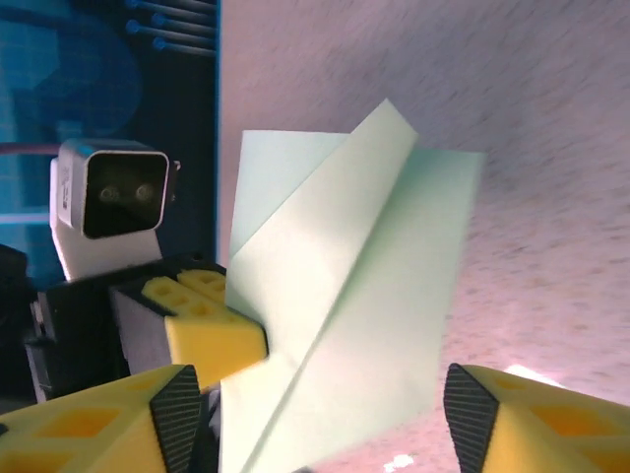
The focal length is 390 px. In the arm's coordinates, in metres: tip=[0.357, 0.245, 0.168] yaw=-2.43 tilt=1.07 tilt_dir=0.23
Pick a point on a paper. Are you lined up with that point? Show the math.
Paper: at (364, 297)
Where the gripper would land if it went straight down: (613, 306)
Error right in the image ≈ -0.030 m
Error up in the image ≈ 0.013 m
Image right, in the arm's axes = (cos(yaw), sin(yaw)) = (cos(-2.43), sin(-2.43)) = (-0.757, -0.653)
Image up, in the arm's axes = (-sin(yaw), cos(yaw)) = (0.653, -0.757)
Move = error right · image right + error up · image up = -0.030 · (-0.757, -0.653) + 0.013 · (0.653, -0.757) = (0.031, 0.010) m
New position = tip + move = (0.357, 0.245) + (0.031, 0.010) = (0.388, 0.255) m
Distance to move = √(0.031² + 0.010²) = 0.033 m
Lined up (within 0.02 m)? 0.033 ≥ 0.02, so no
